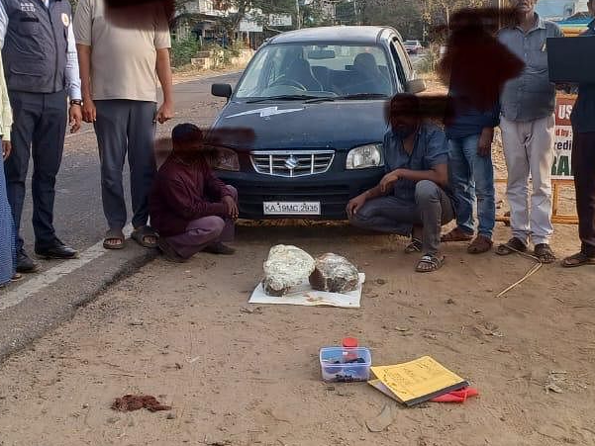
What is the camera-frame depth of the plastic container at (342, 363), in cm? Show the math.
Opposite edges: (318, 360), (372, 360)
True size across the line of sight ≈ 24.8 cm
Apparent size = 372 - 318 = 54 px
Focal length ≈ 790 px
Distance from the camera = focal length × true size / apparent size = 790 × 24.8 / 54 = 362.8 cm
